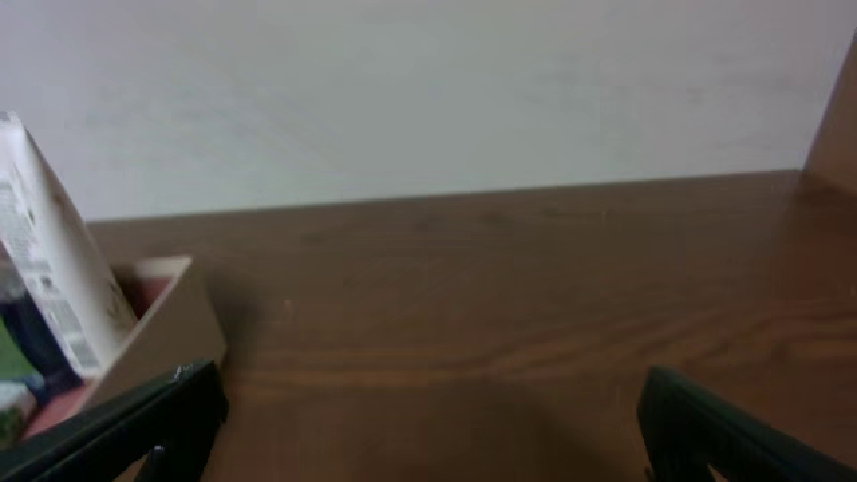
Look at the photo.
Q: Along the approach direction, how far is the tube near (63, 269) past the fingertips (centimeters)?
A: 16.7 cm
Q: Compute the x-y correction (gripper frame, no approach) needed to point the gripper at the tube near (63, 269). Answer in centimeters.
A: 23.0 cm to the left and 6.0 cm down
